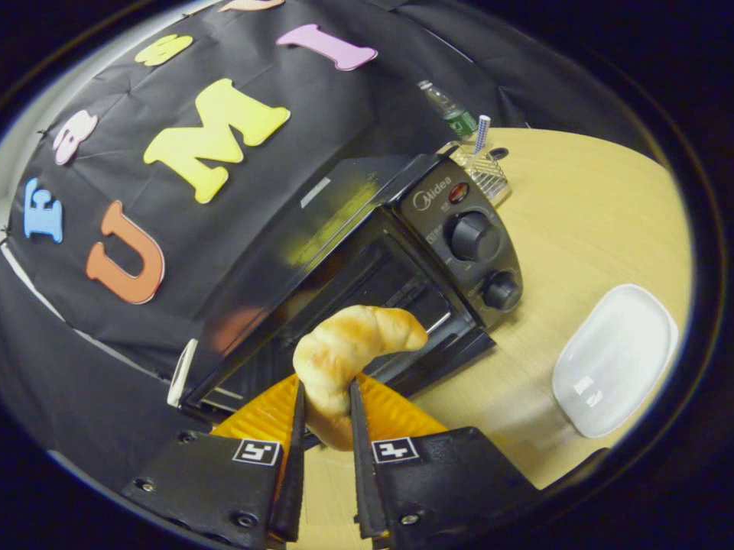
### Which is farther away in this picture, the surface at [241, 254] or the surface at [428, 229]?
surface at [241, 254]

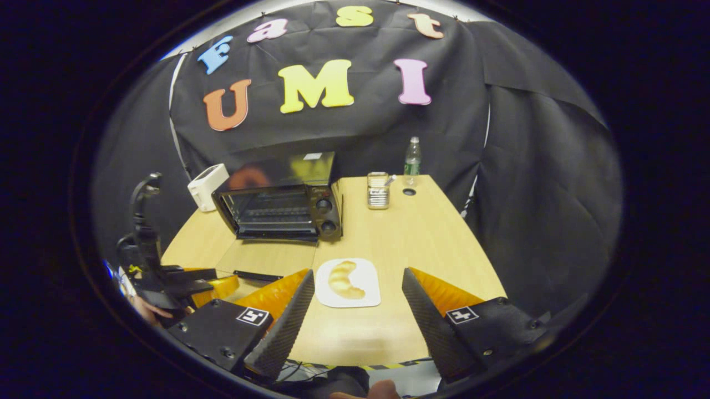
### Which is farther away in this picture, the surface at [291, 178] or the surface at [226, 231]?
surface at [226, 231]

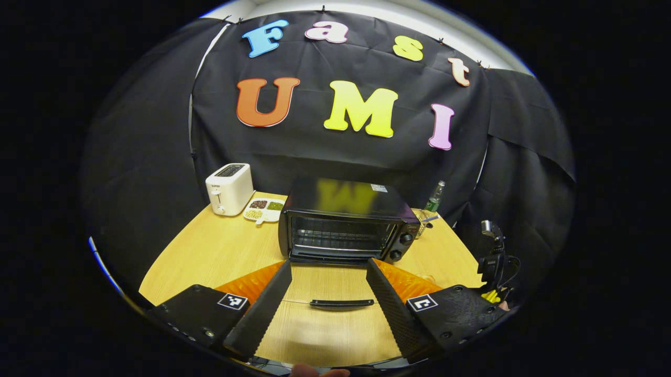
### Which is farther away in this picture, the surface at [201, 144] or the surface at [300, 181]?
surface at [201, 144]

